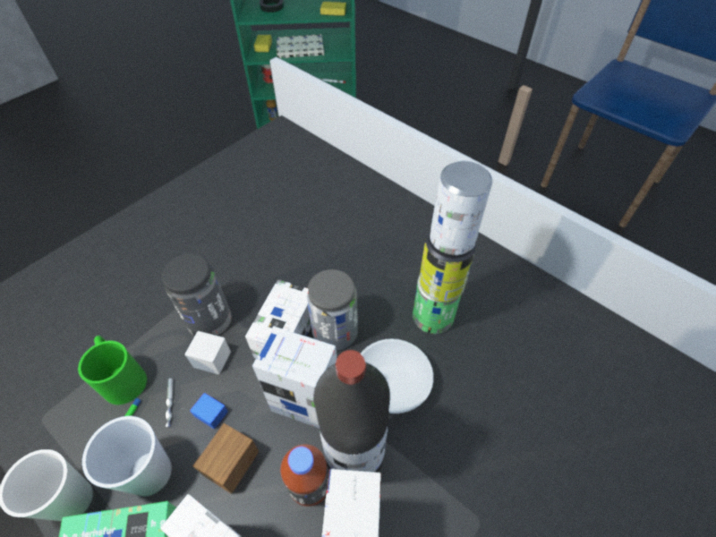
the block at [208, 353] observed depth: 77.8 centimeters
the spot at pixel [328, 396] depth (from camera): 50.8 centimeters
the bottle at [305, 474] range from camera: 60.4 centimeters
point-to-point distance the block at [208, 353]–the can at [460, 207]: 46.9 centimeters
